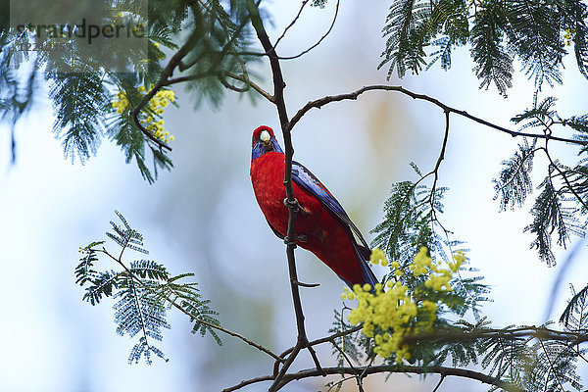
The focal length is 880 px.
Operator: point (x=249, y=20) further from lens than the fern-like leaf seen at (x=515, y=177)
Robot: No
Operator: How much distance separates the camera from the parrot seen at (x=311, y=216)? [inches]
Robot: Approx. 49.3 inches
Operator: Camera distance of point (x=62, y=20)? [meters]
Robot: Approx. 0.925 meters
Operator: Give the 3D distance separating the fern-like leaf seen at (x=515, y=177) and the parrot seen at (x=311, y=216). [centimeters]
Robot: Approx. 29.5 centimeters
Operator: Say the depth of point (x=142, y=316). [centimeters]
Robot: Approx. 110.5 centimeters
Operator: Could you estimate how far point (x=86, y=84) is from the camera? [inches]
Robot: Approx. 39.6 inches
